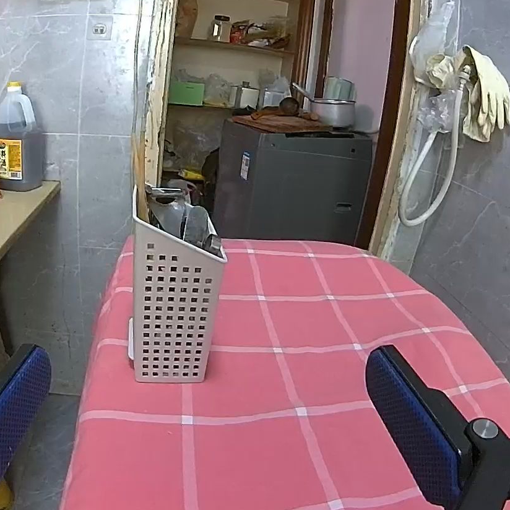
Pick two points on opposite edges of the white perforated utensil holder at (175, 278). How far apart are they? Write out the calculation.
Physical span ≈ 7.0 cm
Edges: (133, 287), (219, 288)
Span in pixels = √((219 - 133)² + (288 - 287)²) = 86 px
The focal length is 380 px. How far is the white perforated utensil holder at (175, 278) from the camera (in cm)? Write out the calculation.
Depth = focal length · physical span / span in pixels = 380 · 7.0 / 86 = 30.9 cm
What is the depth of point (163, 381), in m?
0.348
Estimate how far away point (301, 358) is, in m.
0.402
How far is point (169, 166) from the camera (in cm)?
222.4
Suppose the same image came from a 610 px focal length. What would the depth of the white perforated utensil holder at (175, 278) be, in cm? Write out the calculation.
Depth = focal length · physical span / span in pixels = 610 · 7.0 / 86 = 49.7 cm
